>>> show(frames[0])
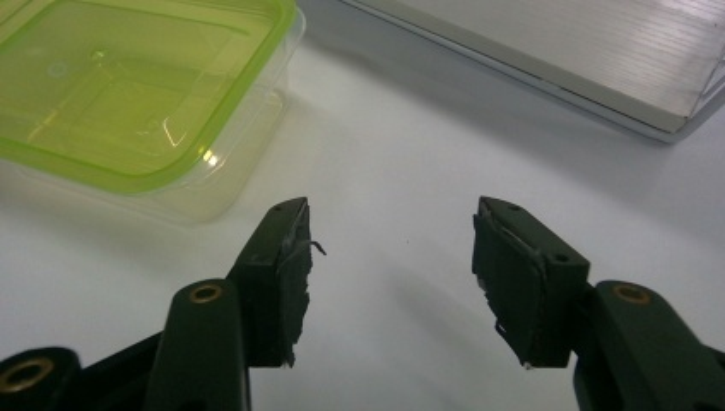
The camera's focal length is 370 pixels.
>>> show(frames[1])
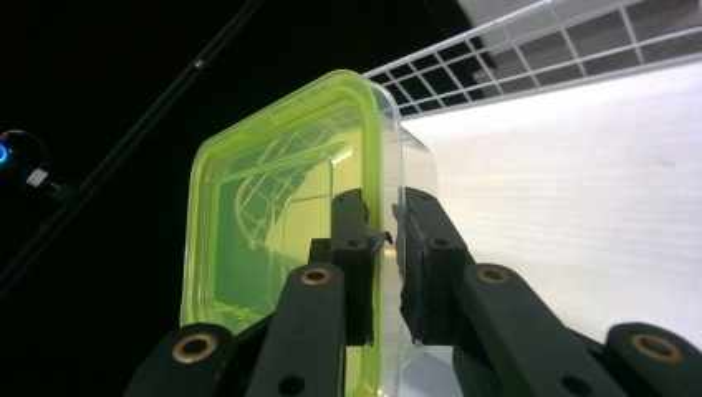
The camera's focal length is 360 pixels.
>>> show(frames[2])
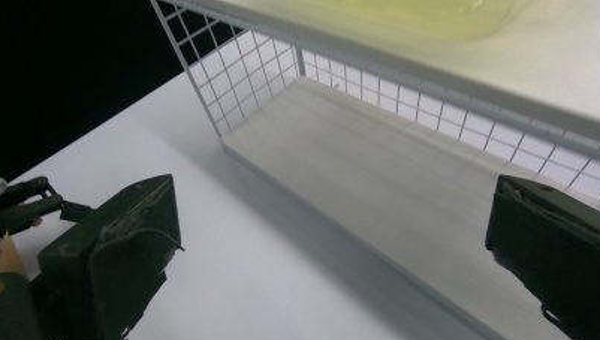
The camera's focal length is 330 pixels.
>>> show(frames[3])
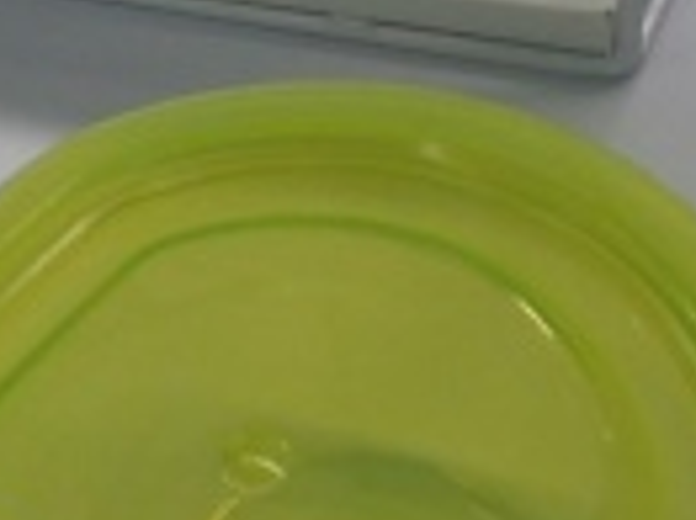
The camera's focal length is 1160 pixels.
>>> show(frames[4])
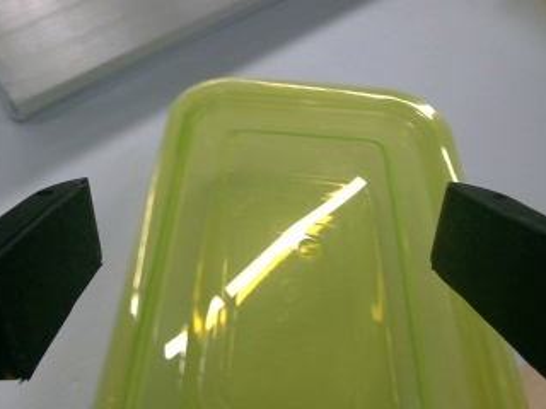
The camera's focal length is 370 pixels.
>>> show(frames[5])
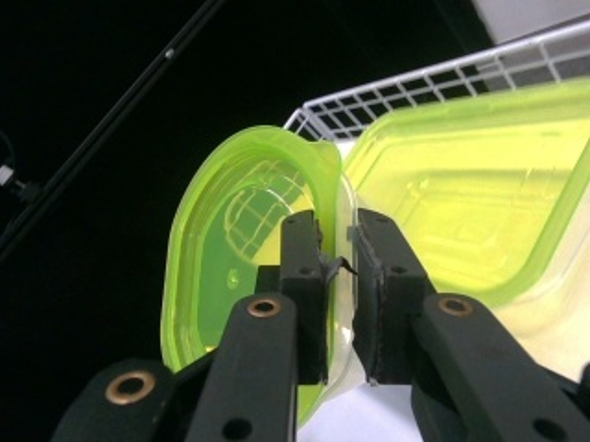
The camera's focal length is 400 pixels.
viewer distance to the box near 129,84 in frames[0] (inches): 8.0
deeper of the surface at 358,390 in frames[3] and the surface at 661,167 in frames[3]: surface at 661,167 in frames[3]
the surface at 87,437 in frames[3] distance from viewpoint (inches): 7.1
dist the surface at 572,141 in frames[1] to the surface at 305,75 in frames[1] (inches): 47.4
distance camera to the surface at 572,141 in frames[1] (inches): 7.1
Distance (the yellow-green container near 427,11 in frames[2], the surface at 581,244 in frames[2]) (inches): 5.0
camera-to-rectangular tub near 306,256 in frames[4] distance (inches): 6.7
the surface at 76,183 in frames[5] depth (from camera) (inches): 41.3
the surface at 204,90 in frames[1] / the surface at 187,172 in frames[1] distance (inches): 10.3
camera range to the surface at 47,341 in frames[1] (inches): 37.3
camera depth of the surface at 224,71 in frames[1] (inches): 44.8
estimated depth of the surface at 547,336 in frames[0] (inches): 2.8
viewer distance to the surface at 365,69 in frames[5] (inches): 55.7
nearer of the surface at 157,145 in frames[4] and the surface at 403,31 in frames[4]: surface at 157,145 in frames[4]
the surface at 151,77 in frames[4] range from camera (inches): 8.9
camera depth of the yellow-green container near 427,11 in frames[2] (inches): 6.0
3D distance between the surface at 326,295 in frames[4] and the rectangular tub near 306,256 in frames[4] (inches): 0.8
